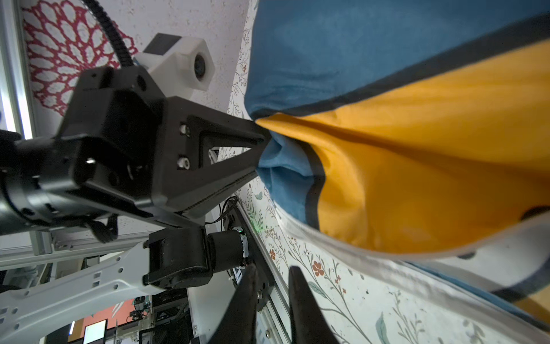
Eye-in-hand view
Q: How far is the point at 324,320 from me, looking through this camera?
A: 6.4 cm
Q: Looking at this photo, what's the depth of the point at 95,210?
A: 10.3 cm
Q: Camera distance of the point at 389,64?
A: 7.1 cm
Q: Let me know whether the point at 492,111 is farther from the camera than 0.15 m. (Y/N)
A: N
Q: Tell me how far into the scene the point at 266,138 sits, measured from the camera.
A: 12.7 cm
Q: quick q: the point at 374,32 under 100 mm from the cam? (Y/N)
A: Y
